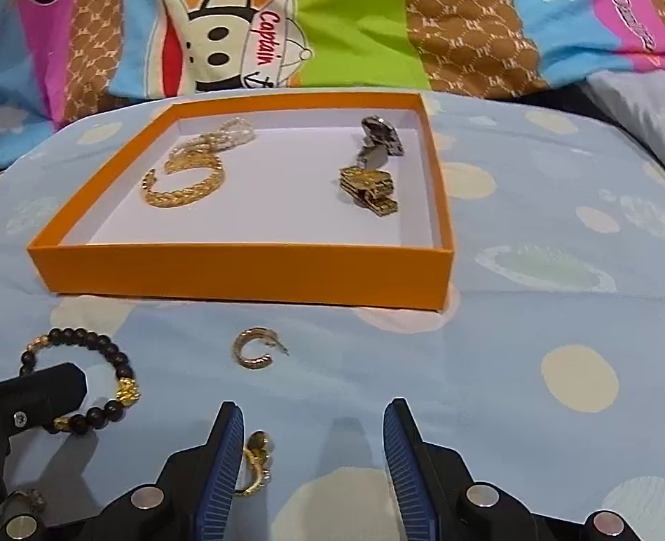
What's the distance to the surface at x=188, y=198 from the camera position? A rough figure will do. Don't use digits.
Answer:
Twenty-six centimetres.
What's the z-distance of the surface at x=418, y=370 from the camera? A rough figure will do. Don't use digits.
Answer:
Sixteen centimetres.
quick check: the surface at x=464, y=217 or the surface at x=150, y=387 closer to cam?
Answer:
The surface at x=150, y=387.
